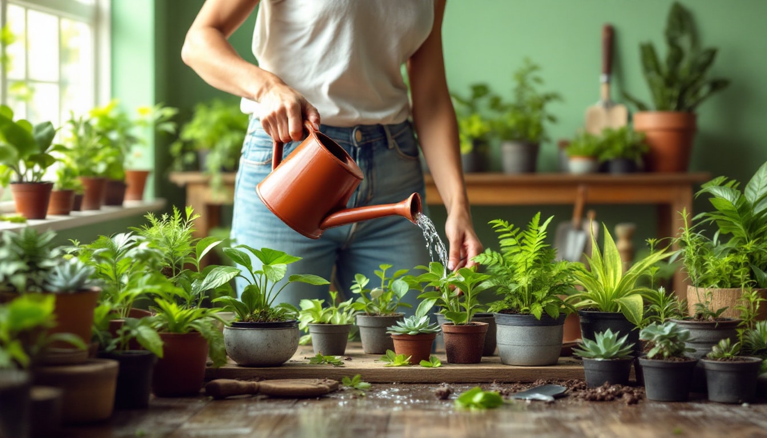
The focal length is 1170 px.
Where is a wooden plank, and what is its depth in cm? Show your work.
Position in the image: (399, 373)
Opposite edges: (205, 370), (583, 373)
Apparent size = sqrt((583 - 205)^2 + (373 - 370)^2) = 378 px
Physical size: about 62.4 cm
Depth = focal length * physical size / apparent size = 1170 * 62.4 / 378 = 193.1 cm
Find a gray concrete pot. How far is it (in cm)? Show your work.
Position in the image: (261, 343)
Opposite edges: (224, 344), (298, 340)
Apparent size = sqrt((298 - 224)^2 + (344 - 340)^2) = 74 px
Physical size: about 12.1 cm
Depth = focal length * physical size / apparent size = 1170 * 12.1 / 74 = 191.3 cm
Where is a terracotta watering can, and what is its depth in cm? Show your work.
Position in the image: (321, 188)
Opposite edges: (269, 174), (418, 213)
Apparent size = sqrt((418 - 269)^2 + (213 - 174)^2) = 154 px
Physical size: about 26.0 cm
Depth = focal length * physical size / apparent size = 1170 * 26.0 / 154 = 197.5 cm
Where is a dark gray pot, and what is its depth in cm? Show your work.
Position in the image: (529, 339)
Opposite edges: (496, 336), (561, 341)
Apparent size = sqrt((561 - 496)^2 + (341 - 336)^2) = 65 px
Physical size: about 10.9 cm
Depth = focal length * physical size / apparent size = 1170 * 10.9 / 65 = 196.2 cm
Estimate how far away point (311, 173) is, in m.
1.97
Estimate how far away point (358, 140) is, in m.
2.30
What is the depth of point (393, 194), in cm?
236.1
